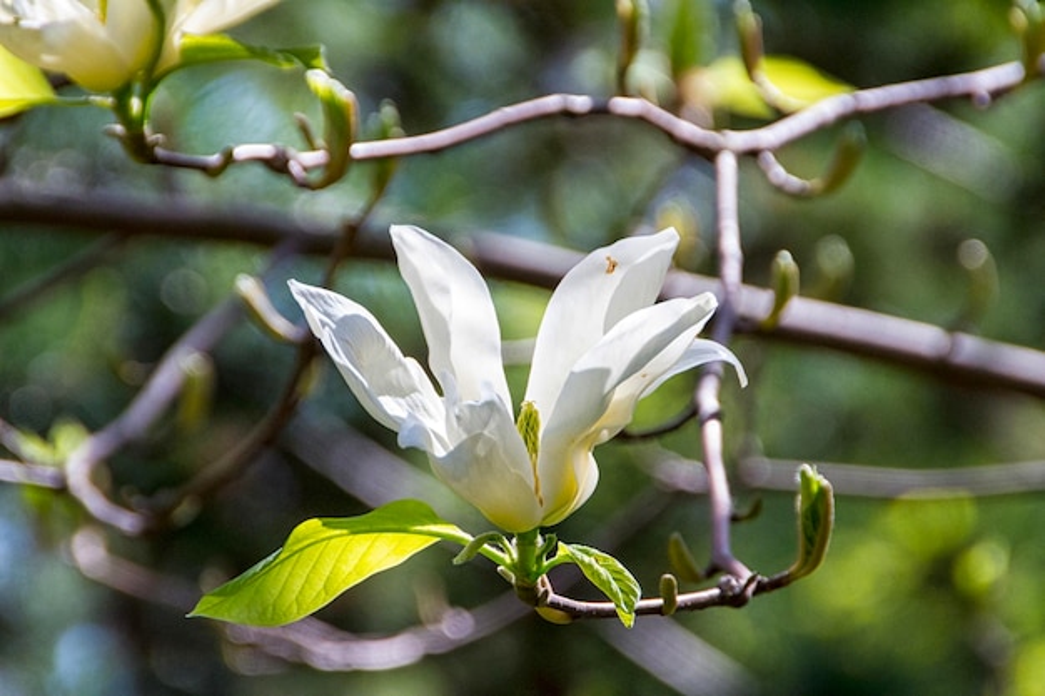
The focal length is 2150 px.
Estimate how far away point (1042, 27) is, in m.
0.667
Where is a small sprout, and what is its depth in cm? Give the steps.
Pixel: (334, 124)
Endpoints: (329, 74), (338, 179)
Span in the image = √((338 − 329)² + (179 − 74)²) = 105 px
True span ≈ 2.6 cm
Depth = focal length × true span / span in the image = 2150 × 2.6 / 105 = 53.2 cm
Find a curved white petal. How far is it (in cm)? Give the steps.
Pixel: (611, 393)
Endpoints: (545, 501), (698, 296)
Span in the image = √((698 − 545)² + (501 − 296)²) = 256 px
True span ≈ 5.5 cm
Depth = focal length × true span / span in the image = 2150 × 5.5 / 256 = 46.2 cm
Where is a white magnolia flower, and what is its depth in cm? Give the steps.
Pixel: (561, 386)
Endpoints: (351, 383), (732, 356)
Span in the image = √((732 − 351)² + (383 − 356)²) = 382 px
True span ≈ 8.4 cm
Depth = focal length × true span / span in the image = 2150 × 8.4 / 382 = 47.3 cm
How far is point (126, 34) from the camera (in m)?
0.537
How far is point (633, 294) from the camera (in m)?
0.482
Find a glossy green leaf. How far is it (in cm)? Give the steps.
Pixel: (326, 564)
Endpoints: (189, 615), (436, 518)
Span in the image = √((436 − 189)² + (615 − 518)²) = 265 px
True span ≈ 5.9 cm
Depth = focal length × true span / span in the image = 2150 × 5.9 / 265 = 47.9 cm
